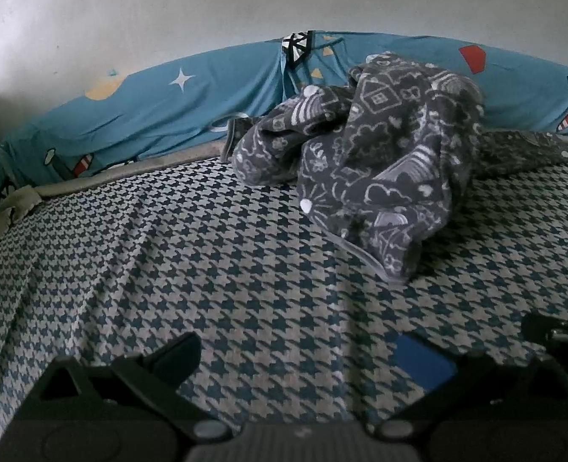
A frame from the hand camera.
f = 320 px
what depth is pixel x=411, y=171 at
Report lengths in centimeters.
23.5

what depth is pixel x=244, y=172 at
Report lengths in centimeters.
36.6

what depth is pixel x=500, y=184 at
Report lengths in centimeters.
36.2

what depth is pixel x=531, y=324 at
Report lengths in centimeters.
14.5

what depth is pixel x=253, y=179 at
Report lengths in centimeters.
37.4

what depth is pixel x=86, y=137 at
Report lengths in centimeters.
53.9

